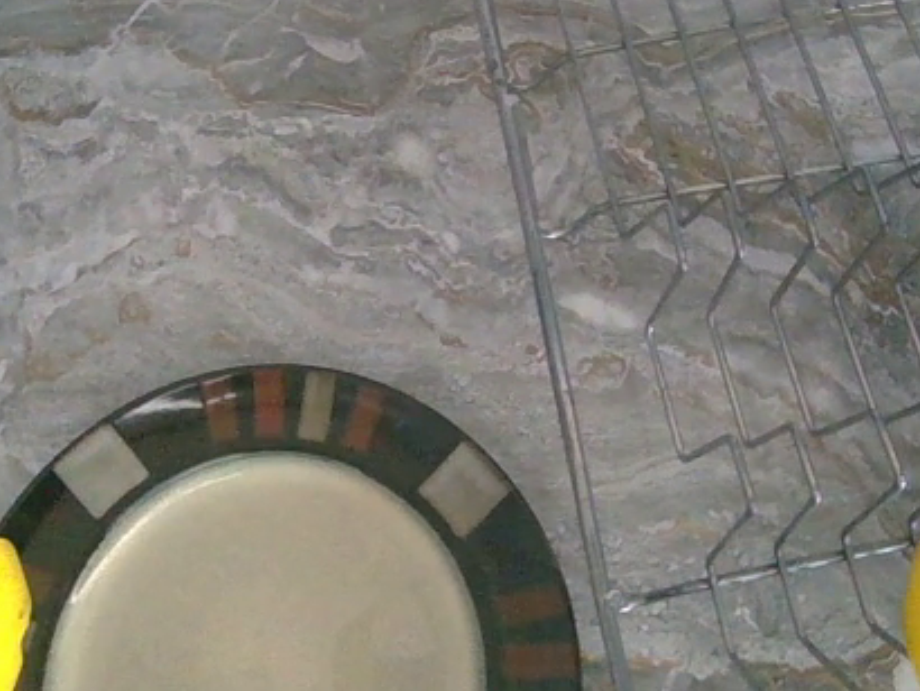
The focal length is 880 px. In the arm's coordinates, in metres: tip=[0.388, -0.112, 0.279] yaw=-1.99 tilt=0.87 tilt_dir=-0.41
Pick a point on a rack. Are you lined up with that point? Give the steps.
Rack: at (799, 167)
Spot straight below the gripper: (473, 633)
Error right in the picture ≈ 0.150 m
Error up in the picture ≈ 0.196 m
Picture right, in the arm's axes = (cos(yaw), sin(yaw)) = (cos(-1.99), sin(-1.99)) = (-0.407, -0.913)
Picture up, in the arm's axes = (-sin(yaw), cos(yaw)) = (0.913, -0.407)
Move = error right × picture right + error up × picture up = 0.150 × (-0.407, -0.913) + 0.196 × (0.913, -0.407) = (0.118, -0.217) m
Target = tip + move = (0.388, -0.112) + (0.118, -0.217) = (0.506, -0.329) m
Length of the move = √(0.118² + (-0.217)²) = 0.247 m
Lined up (within 0.02 m)? 0.247 ≥ 0.02, so no
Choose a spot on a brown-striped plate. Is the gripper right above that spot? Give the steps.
Brown-striped plate: at (295, 615)
Spot straight below the gripper: (473, 633)
Error right in the picture ≈ -0.066 m
Error up in the picture ≈ 0.007 m
Picture right, in the arm's axes = (cos(yaw), sin(yaw)) = (cos(-1.99), sin(-1.99)) = (-0.407, -0.913)
Picture up, in the arm's axes = (-sin(yaw), cos(yaw)) = (0.913, -0.407)
Move = error right × picture right + error up × picture up = -0.066 × (-0.407, -0.913) + 0.007 × (0.913, -0.407) = (0.033, 0.057) m
Target = tip + move = (0.388, -0.112) + (0.033, 0.057) = (0.421, -0.055) m
Length of the move = √(0.033² + 0.057²) = 0.066 m
Lined up (within 0.02 m)? 0.066 ≥ 0.02, so no
